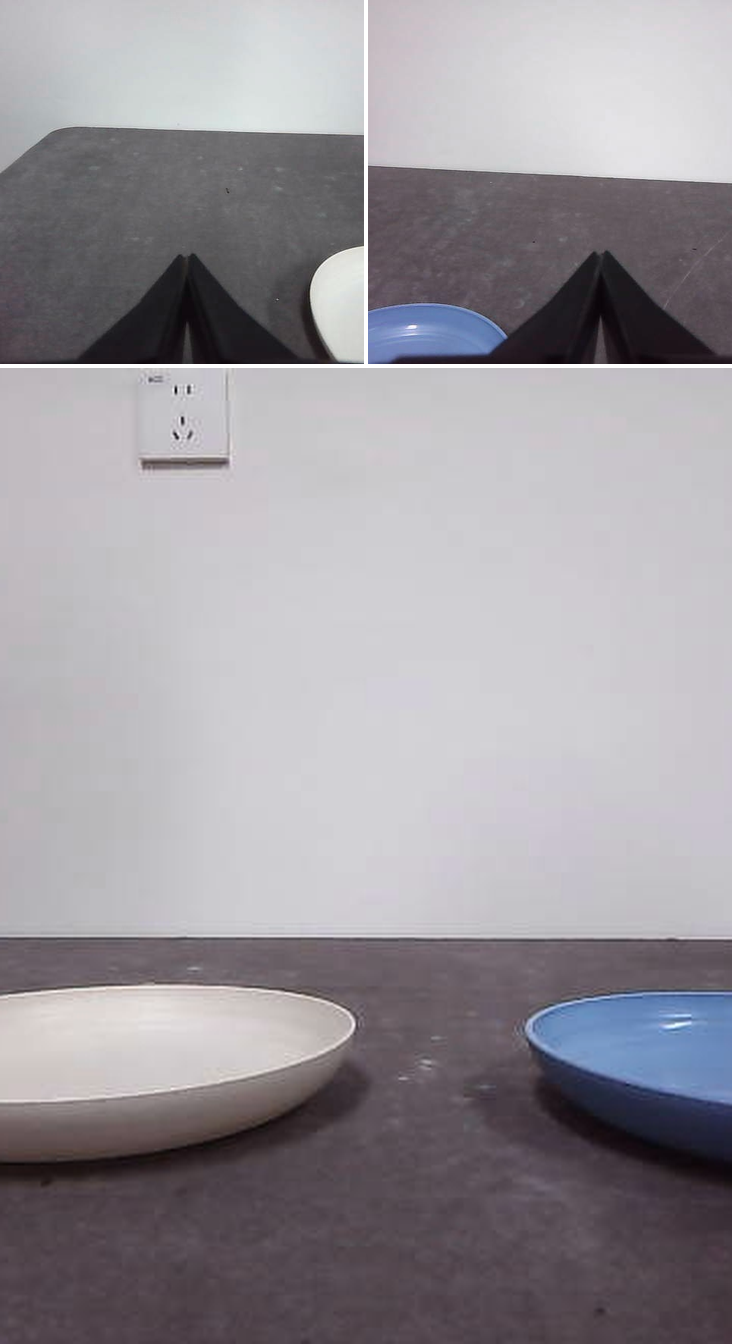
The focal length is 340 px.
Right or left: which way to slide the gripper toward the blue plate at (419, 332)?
left
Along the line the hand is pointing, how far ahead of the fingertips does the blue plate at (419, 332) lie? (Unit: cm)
13.1 centimeters
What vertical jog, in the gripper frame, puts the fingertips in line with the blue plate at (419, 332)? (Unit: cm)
16.3 centimeters down
